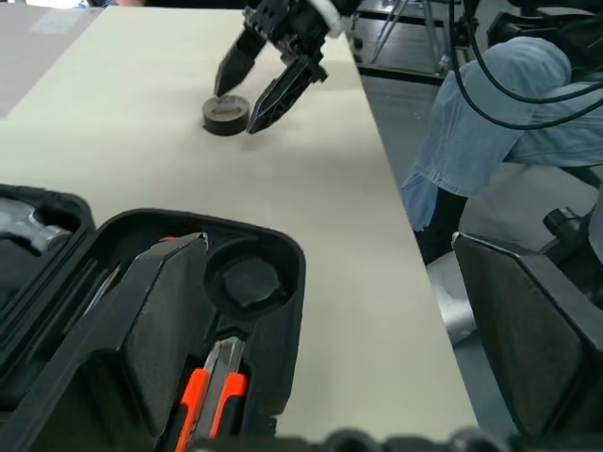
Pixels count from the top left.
depth of the surface at 41,314 (m) = 0.20
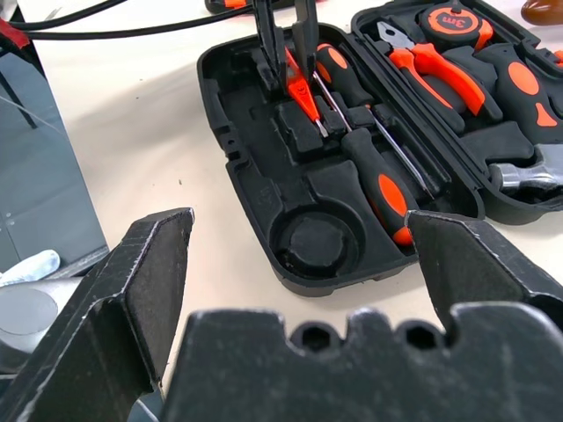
depth of the surface at 372,214 (m) = 0.22
